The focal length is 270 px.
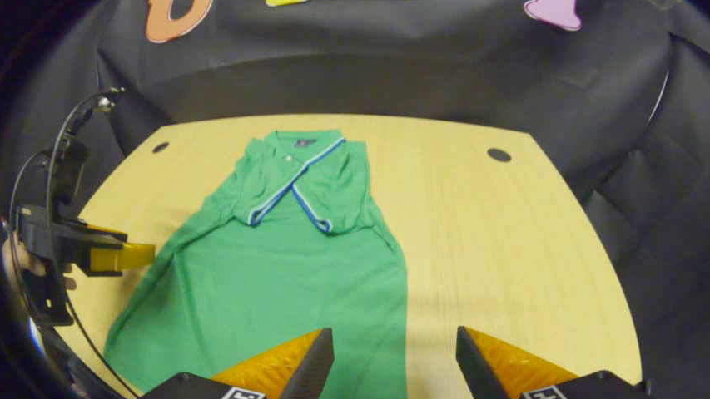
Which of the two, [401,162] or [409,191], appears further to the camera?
[401,162]

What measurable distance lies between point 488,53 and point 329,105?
40.2cm

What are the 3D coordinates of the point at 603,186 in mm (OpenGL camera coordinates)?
(792, 72, -582)

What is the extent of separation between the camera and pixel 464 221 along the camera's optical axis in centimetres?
35.6

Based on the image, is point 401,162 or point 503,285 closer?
point 503,285

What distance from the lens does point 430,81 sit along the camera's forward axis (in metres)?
0.541

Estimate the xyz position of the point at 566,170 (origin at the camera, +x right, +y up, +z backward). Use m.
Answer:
(0.629, 0.116, -0.619)

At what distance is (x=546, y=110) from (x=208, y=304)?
809 mm

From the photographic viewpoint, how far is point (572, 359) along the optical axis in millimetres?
169

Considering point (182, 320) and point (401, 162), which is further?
point (401, 162)

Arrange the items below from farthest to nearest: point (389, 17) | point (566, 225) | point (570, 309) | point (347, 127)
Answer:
point (347, 127), point (389, 17), point (566, 225), point (570, 309)

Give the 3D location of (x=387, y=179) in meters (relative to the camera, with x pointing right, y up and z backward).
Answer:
(0.053, 0.037, -0.436)

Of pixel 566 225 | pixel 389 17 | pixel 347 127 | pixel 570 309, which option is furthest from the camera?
pixel 347 127

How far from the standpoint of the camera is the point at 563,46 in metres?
0.367

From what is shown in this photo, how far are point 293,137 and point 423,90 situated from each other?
318 mm

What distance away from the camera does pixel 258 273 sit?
29.4 centimetres

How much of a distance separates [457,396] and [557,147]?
2.414 ft

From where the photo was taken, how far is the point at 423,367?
7.96 inches

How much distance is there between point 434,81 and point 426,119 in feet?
0.398

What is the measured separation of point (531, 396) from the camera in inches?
1.94

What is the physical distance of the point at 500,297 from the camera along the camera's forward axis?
25.6 cm

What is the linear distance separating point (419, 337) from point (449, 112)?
573 millimetres

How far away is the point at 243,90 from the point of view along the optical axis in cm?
60.2
